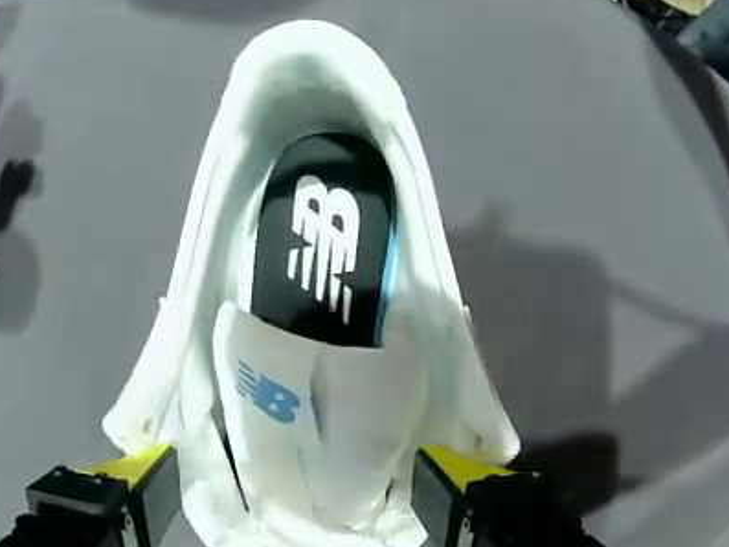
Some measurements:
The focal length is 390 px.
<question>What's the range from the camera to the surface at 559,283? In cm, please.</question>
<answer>21.2 centimeters</answer>
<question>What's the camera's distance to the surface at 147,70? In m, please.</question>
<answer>0.203 meters</answer>
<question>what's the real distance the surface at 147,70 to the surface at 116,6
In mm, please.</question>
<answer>92 millimeters</answer>
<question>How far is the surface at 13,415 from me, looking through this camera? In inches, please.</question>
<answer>7.0 inches</answer>
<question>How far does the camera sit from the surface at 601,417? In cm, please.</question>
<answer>20.9 centimeters</answer>
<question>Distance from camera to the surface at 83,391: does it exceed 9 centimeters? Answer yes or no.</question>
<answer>yes</answer>
